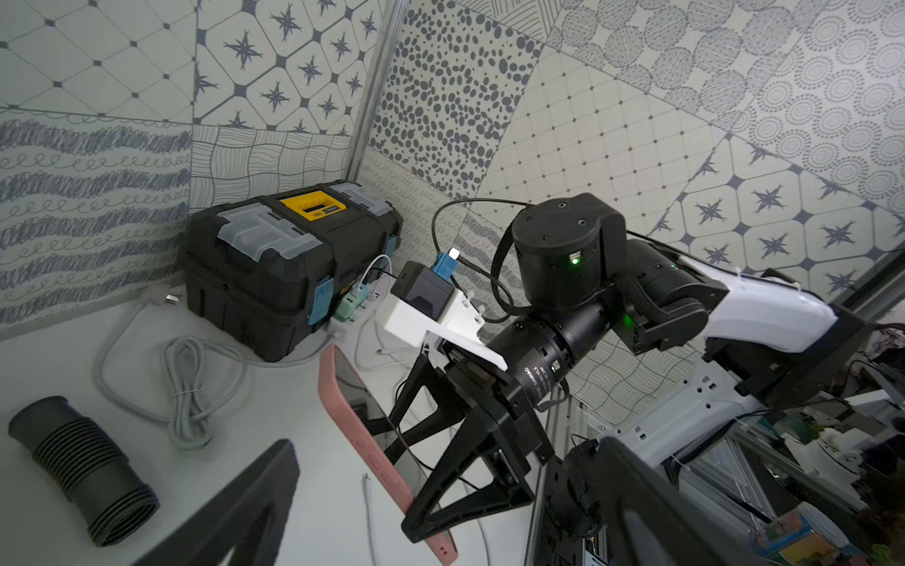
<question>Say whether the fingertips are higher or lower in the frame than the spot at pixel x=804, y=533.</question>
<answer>higher</answer>
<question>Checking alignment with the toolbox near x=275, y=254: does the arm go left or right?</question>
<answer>left</answer>
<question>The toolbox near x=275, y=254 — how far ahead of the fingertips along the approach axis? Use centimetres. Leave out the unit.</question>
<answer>36</answer>
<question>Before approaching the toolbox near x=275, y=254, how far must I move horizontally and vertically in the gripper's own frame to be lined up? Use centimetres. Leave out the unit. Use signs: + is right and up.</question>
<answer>(-25, -9)</answer>
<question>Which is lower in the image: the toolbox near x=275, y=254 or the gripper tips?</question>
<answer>the gripper tips</answer>
